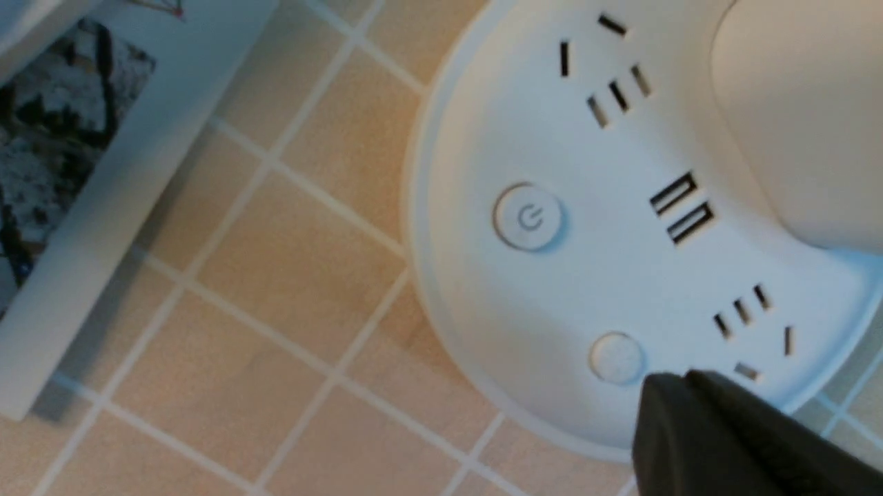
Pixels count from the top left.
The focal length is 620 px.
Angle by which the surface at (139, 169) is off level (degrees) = 6
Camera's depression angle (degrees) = 79
